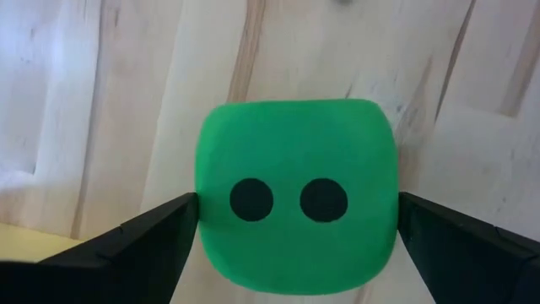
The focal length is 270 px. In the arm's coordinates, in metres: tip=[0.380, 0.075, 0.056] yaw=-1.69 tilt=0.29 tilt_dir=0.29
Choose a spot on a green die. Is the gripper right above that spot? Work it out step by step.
Green die: at (297, 196)
Spot straight below the gripper: (297, 202)
Offset right in the picture ≈ 0.000 m
Offset up in the picture ≈ 0.004 m
Picture right, in the arm's axes = (cos(yaw), sin(yaw)) = (cos(-1.69), sin(-1.69)) = (-0.119, -0.993)
Picture up, in the arm's axes = (-sin(yaw), cos(yaw)) = (0.993, -0.119)
Move = offset right * picture right + offset up * picture up = 0.000 * (-0.119, -0.993) + 0.004 * (0.993, -0.119) = (0.004, 0.000) m
New position = tip + move = (0.380, 0.075) + (0.004, 0.000) = (0.384, 0.075) m
Distance to move = sqrt(0.004^2 + 0.000^2) = 0.004 m
Lined up (within 0.02 m)? 0.004 < 0.02, so yes
